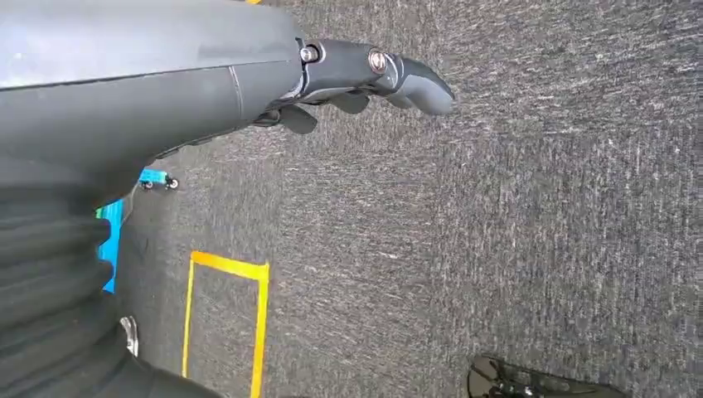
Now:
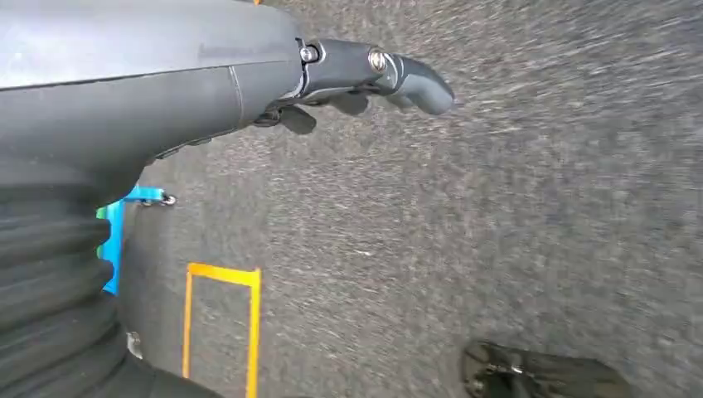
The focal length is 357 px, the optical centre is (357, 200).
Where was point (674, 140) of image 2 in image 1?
out of view
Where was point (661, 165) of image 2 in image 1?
out of view
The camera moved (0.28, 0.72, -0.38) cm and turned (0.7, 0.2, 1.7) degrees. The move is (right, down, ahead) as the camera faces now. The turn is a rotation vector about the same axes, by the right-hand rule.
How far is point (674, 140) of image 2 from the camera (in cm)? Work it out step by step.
In image 1: out of view, so can't triangulate
Depth by eye ≈ 30.5 cm
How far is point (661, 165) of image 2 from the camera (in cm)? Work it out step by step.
In image 1: out of view, so can't triangulate
Depth by eye ≈ 31.1 cm
